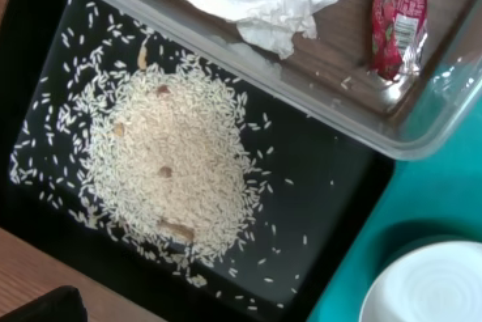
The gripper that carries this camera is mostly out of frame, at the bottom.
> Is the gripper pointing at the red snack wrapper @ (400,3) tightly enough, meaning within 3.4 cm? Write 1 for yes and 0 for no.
0
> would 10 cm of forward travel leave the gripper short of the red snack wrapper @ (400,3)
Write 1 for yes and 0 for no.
1
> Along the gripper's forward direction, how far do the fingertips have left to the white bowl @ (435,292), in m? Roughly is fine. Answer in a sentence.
Moving straight along its axis, the tool tip reaches the level of the white bowl @ (435,292) after 0.16 m.
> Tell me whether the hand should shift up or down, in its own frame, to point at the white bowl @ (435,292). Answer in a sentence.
To aim directly at the white bowl @ (435,292), the end effector must shift, in its own frame, down.
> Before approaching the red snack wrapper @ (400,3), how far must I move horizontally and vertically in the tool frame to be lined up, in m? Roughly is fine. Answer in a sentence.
Aligning the claw with the red snack wrapper @ (400,3) in the tool frame takes 0.06 m right and 0.04 m up.
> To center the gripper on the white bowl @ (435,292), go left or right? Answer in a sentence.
Relative to the gripper, the white bowl @ (435,292) is on the right.
